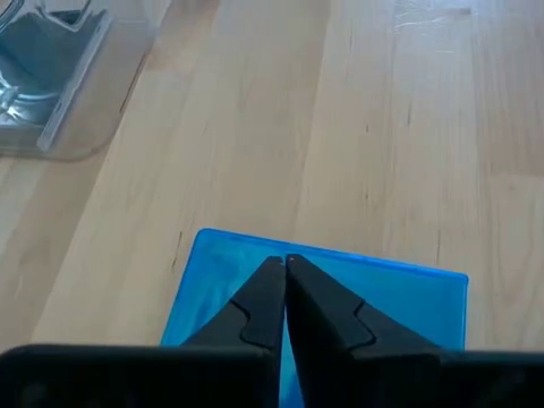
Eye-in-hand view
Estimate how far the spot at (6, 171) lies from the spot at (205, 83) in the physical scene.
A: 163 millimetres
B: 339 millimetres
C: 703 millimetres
A
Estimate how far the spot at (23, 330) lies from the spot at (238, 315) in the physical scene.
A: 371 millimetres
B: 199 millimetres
B
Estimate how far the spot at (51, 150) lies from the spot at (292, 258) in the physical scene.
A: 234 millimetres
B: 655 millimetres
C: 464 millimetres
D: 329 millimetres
A
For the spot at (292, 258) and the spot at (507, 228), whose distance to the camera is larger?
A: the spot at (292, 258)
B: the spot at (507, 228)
B
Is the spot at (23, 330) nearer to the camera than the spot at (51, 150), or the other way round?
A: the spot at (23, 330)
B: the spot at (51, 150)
A
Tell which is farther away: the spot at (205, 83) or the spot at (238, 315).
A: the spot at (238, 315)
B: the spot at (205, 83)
B
